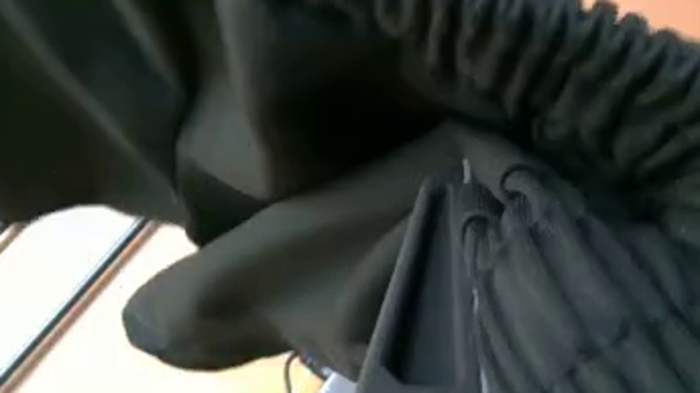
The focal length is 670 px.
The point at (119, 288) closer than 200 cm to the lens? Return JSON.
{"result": true}
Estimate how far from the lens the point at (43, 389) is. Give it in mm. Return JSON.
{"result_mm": 1113}
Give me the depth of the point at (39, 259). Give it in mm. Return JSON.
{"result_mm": 1155}
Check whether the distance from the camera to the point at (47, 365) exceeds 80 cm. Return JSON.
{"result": true}
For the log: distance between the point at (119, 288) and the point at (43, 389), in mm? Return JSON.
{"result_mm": 190}
